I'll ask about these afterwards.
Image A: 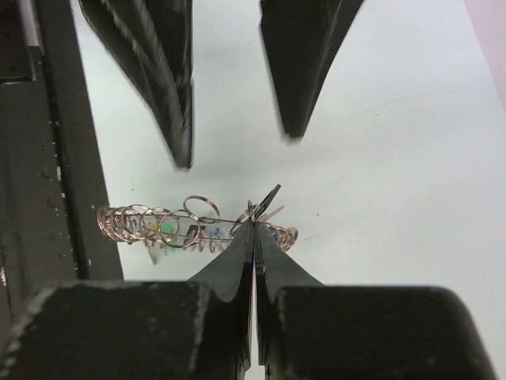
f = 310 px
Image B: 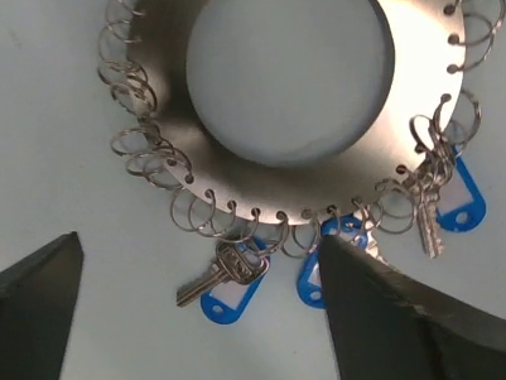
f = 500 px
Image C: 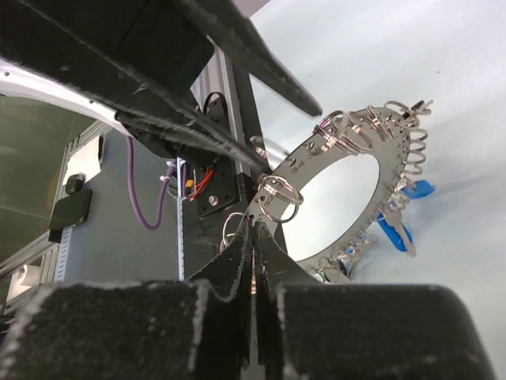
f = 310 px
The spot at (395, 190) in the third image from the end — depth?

Around 47.1 cm.

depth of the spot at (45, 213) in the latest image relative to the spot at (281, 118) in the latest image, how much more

Around 45.2 cm.

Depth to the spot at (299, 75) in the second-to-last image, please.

Around 22.8 cm.

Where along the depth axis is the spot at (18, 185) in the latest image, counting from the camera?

Around 82.9 cm.

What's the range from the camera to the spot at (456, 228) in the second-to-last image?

Around 23.4 cm.

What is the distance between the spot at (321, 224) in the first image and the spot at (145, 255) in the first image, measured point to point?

Around 22.7 cm.

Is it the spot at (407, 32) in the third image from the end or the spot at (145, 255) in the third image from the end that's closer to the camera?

The spot at (145, 255) in the third image from the end.

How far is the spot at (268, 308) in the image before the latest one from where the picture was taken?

Around 25.6 cm.

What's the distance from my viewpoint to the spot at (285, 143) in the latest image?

Around 40.4 cm.

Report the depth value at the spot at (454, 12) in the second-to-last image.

Around 20.9 cm.

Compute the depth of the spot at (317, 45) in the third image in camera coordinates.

Around 43.2 cm.

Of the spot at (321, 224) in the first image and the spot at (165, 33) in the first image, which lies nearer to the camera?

The spot at (165, 33) in the first image.

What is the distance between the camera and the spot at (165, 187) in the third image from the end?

Around 36.6 cm.

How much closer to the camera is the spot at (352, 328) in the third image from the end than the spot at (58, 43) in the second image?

19.8 cm.

